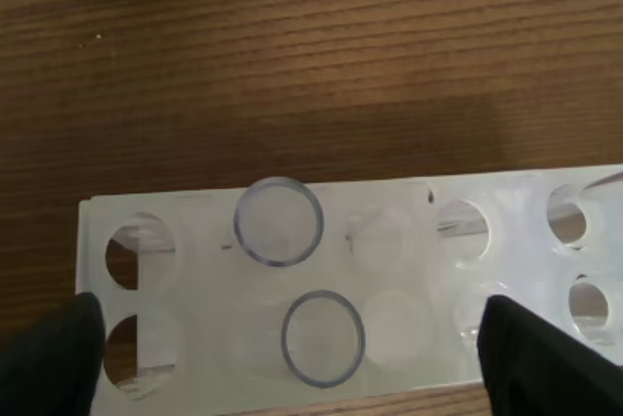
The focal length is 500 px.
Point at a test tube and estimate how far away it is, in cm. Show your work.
Pixel: (279, 220)
Edge pixels: (233, 221), (323, 221)
Span in pixels = 323 − 233 = 90 px
Real span ≈ 2.4 cm
Depth = focal length × real span / span in pixels = 500 × 2.4 / 90 = 13.3 cm
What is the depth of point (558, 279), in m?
0.136
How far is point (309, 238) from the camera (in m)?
0.132
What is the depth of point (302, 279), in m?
0.129
